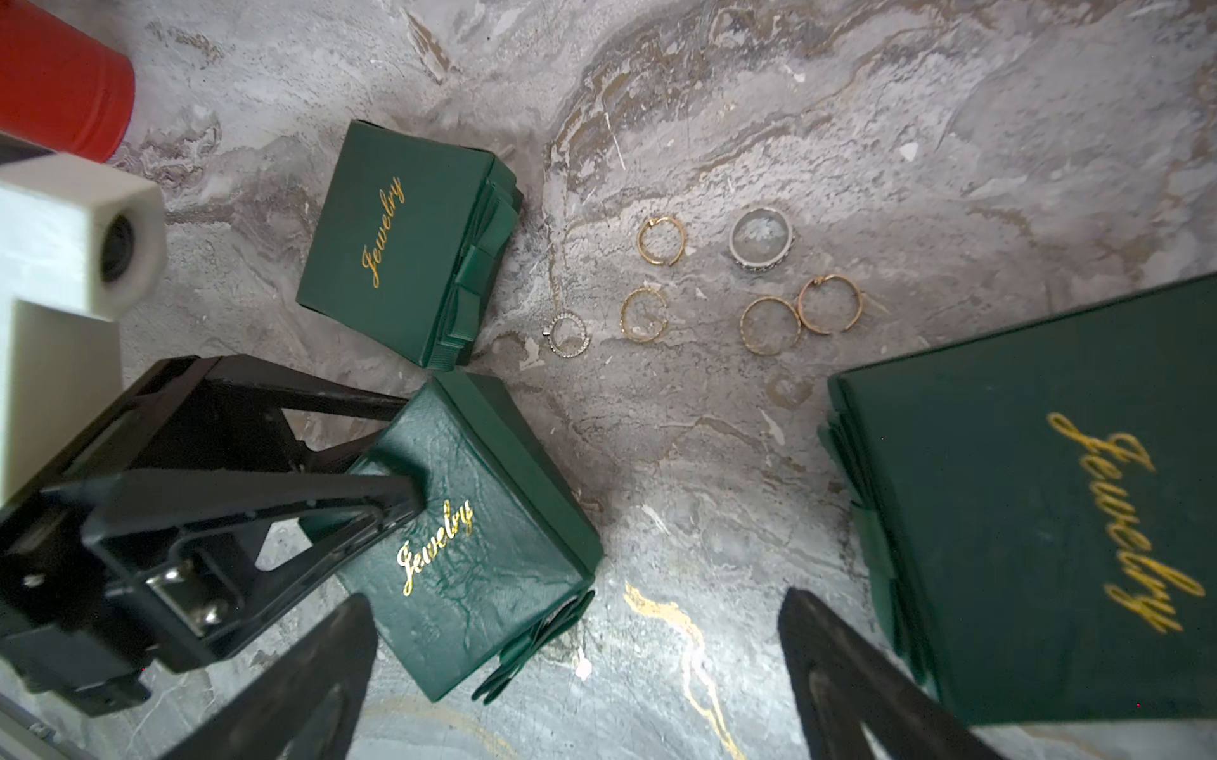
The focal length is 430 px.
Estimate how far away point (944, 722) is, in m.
0.061
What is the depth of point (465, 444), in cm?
14.5
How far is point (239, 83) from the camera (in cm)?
29.5
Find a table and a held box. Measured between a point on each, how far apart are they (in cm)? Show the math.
Table: at (724, 99), depth ≈ 17.1 cm
Held box: at (473, 546), depth ≈ 14.8 cm
Difference in the image plane ≈ 18.5 cm
Depth difference = 17.1 - 14.8 = 2.3 cm
Total distance = √(difference in the image plane² + depth difference²) = √(18.5² + 2.3²) = 18.6 cm
